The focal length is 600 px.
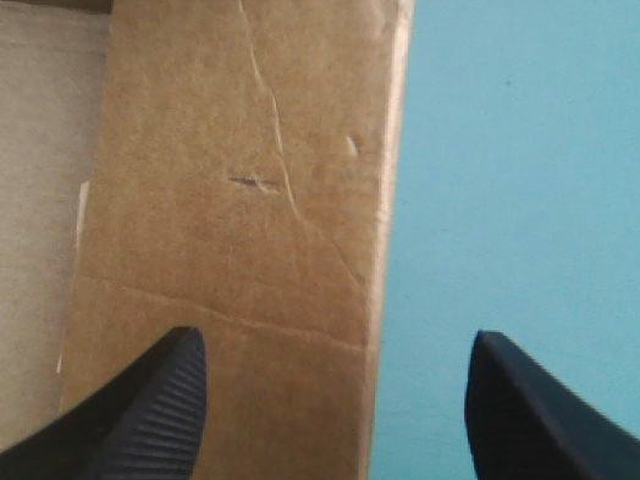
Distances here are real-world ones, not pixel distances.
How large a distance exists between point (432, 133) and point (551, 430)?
0.577 ft

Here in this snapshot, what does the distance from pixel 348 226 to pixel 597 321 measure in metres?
0.170

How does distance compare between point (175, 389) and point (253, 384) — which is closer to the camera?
point (175, 389)

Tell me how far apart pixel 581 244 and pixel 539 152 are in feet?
0.140

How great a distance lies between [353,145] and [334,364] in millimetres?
47

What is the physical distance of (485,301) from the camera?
9.72 inches

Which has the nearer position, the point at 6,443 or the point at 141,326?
the point at 141,326

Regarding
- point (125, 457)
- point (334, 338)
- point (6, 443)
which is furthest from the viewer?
point (6, 443)

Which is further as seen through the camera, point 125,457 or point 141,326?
point 141,326

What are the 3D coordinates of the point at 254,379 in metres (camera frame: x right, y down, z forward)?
(-0.015, 0.031, 0.138)

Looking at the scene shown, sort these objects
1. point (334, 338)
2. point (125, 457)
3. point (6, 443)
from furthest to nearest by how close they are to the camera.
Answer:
point (6, 443) > point (334, 338) > point (125, 457)

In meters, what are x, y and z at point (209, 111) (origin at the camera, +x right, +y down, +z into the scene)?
(-0.028, -0.032, 0.150)

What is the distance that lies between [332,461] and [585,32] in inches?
8.45

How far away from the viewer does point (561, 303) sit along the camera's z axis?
25.1 cm

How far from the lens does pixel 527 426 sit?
92 millimetres

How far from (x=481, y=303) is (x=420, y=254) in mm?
32

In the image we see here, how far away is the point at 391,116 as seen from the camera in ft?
0.409

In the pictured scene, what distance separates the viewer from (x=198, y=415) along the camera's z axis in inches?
4.58

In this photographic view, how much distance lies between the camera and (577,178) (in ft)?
0.827

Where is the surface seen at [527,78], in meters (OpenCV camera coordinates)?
(0.087, -0.068, 0.250)

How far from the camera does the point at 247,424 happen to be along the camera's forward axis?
0.139 m

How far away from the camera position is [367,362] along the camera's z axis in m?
0.125

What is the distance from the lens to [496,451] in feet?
0.346
